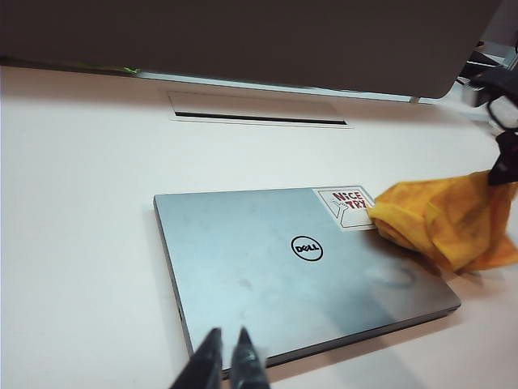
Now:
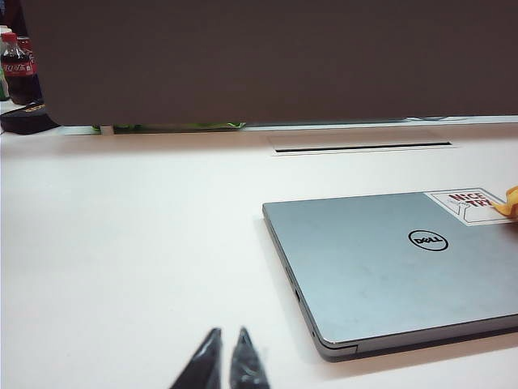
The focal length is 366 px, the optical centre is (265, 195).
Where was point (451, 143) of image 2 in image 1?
[346, 122]
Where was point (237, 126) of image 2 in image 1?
[133, 70]
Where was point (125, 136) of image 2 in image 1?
out of view
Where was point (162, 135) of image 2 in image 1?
[37, 72]
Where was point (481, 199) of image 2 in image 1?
[359, 200]
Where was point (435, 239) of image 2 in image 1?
[313, 247]
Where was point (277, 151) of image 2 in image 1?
[176, 113]
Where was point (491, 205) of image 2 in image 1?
[365, 207]
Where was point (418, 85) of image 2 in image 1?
[328, 57]
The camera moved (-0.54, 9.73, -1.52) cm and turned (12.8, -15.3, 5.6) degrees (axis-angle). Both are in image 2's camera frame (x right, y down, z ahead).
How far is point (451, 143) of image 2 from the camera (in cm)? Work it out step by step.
Match in image 1: (346, 122)
Lens distortion: small
Corrected for the turn = (346, 122) rotated by (-12.8, 15.3, -5.6) degrees = (450, 189)
Parallax in y = 189 - 143 = 46 px
Pixels from centre = 189 - 195 = -6 px
Depth = (focal length · move down - pixels from centre · move ahead) / parallax = (366 · 9.73 - (-6) · (-1.52)) / 46 = (3561.18 - 9.12) / 46 = 3552.06 / 46 = 77.2 cm
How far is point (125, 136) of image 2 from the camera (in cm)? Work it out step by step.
Match in image 1: out of view, so can't triangulate
Depth ≈ 74.1 cm
